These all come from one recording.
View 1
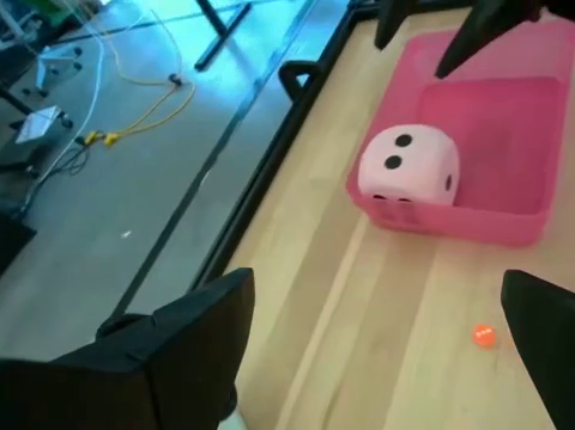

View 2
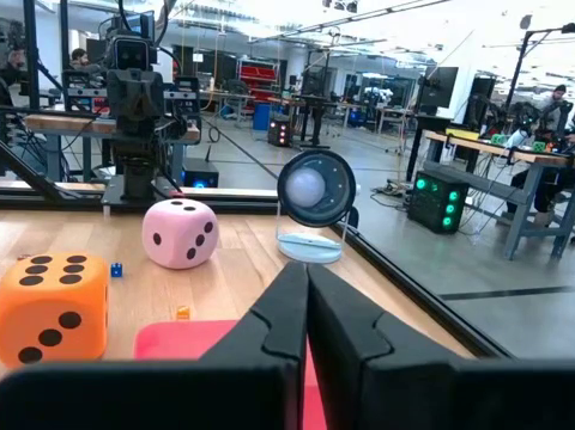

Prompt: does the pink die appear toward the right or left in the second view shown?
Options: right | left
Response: left

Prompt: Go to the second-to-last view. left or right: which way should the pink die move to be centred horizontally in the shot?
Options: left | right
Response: left

